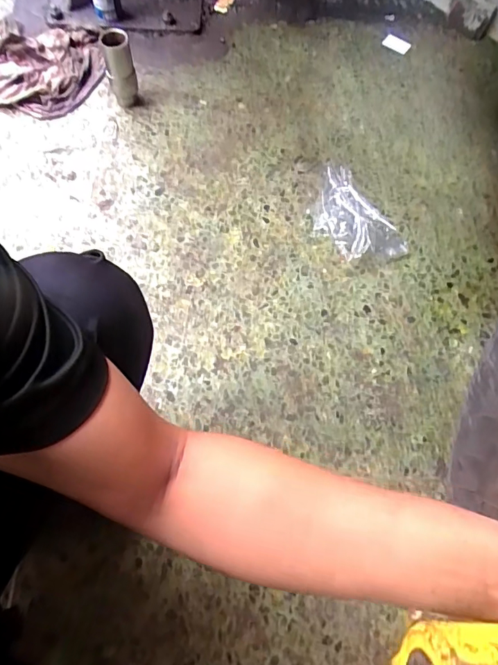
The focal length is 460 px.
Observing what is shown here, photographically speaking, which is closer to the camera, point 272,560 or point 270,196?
point 272,560

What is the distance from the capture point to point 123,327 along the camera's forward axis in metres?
0.386

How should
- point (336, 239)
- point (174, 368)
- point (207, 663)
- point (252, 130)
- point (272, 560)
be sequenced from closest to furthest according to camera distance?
point (272, 560), point (207, 663), point (174, 368), point (336, 239), point (252, 130)

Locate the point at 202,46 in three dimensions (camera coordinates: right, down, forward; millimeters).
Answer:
(-107, -661, 1074)

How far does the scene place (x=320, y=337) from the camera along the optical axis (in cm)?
84.4

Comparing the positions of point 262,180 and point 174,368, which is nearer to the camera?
point 174,368

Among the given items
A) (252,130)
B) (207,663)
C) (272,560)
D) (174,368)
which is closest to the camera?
(272,560)

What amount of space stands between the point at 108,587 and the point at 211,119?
915 millimetres

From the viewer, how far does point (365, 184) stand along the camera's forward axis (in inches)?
37.83

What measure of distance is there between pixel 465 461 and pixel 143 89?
96.7 cm

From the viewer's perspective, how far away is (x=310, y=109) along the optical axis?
104.1 cm

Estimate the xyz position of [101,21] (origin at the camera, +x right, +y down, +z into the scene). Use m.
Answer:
(-0.343, -0.722, 1.080)

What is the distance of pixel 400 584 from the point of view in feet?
0.971

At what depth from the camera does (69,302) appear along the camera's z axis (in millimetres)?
353

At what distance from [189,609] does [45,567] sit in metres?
0.221

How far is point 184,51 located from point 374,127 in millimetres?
475

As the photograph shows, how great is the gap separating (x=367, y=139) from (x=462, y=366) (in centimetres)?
52.5

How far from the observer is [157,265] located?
874 millimetres

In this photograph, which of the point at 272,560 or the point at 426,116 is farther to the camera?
the point at 426,116

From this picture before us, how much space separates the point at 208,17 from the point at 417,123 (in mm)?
542

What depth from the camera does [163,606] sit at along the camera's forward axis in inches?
26.52

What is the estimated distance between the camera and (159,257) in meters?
0.881

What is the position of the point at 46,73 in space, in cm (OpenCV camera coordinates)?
(-44.0, -56.0, 100.7)
